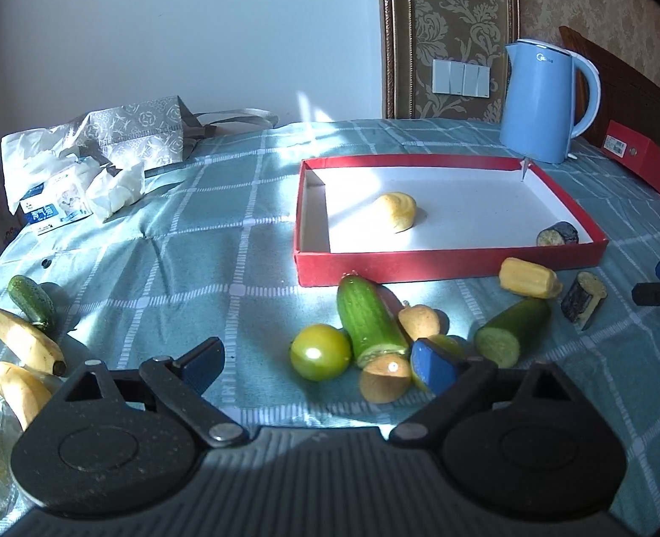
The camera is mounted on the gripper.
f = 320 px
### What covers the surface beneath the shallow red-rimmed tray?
A teal checked cloth

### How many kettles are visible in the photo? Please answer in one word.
One

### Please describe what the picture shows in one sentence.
The picture shows a black gripper in front of a teal checked cloth on which there are assorted fruits and vegetables, a red-rimmed tray, a blue kettle and some crumpled packaging.

### how far is it the dark cylinder seen at (x=583, y=301) to the small tan fruit seen at (x=419, y=322)
14.5 cm.

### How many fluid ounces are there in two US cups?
16 fluid ounces

### Looking at this photo, what's the depth of the blue kettle seen at (x=545, y=100)?
41.6 cm.

### What's the as-the-crow-flies distance from the dark chunk seen at (x=558, y=235) to the red tray seen at (x=412, y=271)?
15.1 cm.

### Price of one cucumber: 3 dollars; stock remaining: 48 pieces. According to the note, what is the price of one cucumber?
The price of one cucumber is 3 dollars.

